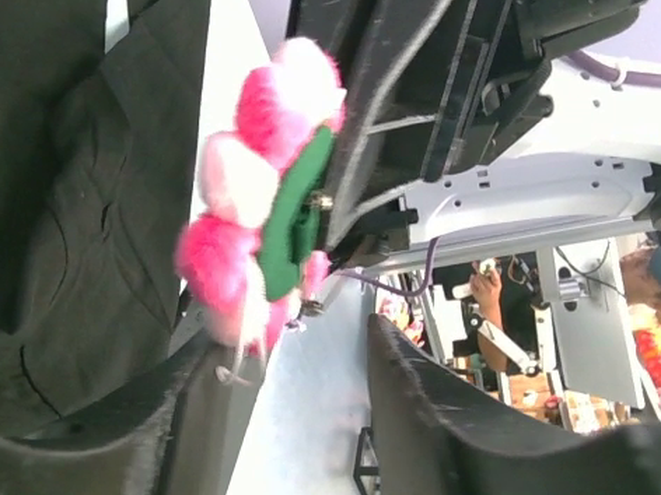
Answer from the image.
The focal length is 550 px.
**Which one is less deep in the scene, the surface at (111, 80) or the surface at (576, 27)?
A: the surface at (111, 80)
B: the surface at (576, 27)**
B

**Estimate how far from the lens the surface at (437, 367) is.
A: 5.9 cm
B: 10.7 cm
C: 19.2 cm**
B

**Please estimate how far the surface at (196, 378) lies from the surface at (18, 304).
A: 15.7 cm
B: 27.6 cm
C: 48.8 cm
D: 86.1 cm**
A

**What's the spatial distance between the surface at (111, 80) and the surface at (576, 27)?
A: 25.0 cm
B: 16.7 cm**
A

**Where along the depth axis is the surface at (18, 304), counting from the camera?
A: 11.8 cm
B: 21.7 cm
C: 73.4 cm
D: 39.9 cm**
B

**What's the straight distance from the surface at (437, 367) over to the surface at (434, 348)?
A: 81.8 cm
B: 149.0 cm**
B

